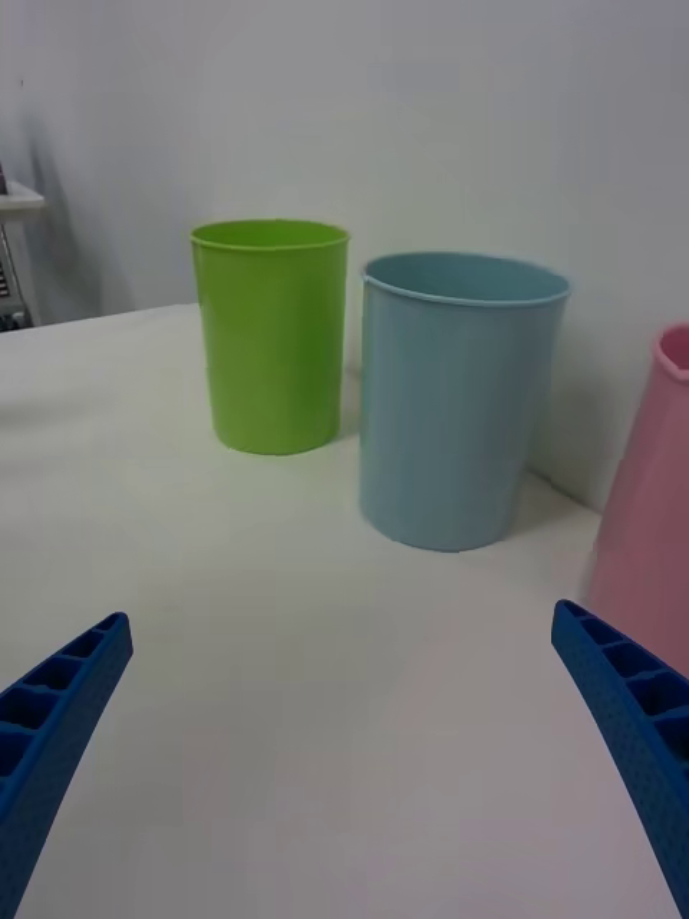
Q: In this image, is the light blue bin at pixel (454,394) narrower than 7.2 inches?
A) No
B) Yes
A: B
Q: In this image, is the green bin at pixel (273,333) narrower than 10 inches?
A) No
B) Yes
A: B
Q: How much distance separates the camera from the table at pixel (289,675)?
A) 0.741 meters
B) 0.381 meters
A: B
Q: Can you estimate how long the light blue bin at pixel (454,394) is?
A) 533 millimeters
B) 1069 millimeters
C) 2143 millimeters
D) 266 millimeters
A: D
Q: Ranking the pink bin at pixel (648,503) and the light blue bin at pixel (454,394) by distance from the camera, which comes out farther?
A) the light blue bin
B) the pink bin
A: A
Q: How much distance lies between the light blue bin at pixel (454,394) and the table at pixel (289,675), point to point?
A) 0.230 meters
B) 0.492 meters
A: A
